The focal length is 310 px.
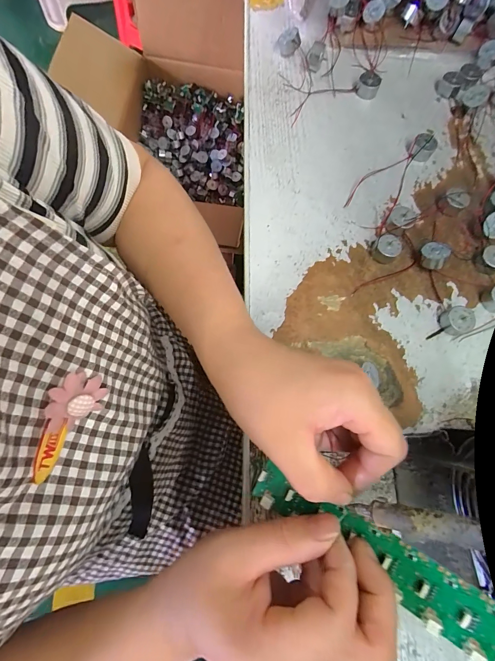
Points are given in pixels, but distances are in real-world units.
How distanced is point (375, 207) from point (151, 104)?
25.78 inches

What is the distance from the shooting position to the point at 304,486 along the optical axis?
6.26 inches

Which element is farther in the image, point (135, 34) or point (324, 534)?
point (135, 34)

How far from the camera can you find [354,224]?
30.3 centimetres

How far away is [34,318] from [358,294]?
0.813ft

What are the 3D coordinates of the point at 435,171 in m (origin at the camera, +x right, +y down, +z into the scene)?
(0.195, -0.165, 0.322)

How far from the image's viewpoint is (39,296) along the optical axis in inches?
6.36

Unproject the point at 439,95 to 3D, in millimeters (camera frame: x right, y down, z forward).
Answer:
(213, -260, 345)

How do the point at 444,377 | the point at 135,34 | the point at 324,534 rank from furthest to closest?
the point at 135,34
the point at 444,377
the point at 324,534

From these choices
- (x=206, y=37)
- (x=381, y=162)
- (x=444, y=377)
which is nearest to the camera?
(x=444, y=377)

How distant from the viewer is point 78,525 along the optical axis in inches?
7.42

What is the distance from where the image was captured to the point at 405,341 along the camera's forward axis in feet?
0.895

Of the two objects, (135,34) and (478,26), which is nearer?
(478,26)

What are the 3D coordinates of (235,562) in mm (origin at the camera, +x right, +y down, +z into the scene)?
(-6, 120, 160)

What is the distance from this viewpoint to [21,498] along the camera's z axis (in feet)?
0.558

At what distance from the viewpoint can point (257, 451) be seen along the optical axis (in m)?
0.246

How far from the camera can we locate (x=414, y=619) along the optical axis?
22.2 cm

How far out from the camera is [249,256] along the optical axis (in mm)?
292

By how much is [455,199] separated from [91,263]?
0.330 metres

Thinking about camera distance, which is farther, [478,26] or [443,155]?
[478,26]

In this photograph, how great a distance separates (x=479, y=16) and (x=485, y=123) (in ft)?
0.457

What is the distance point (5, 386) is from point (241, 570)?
150mm

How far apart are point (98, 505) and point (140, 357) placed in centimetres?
9.9
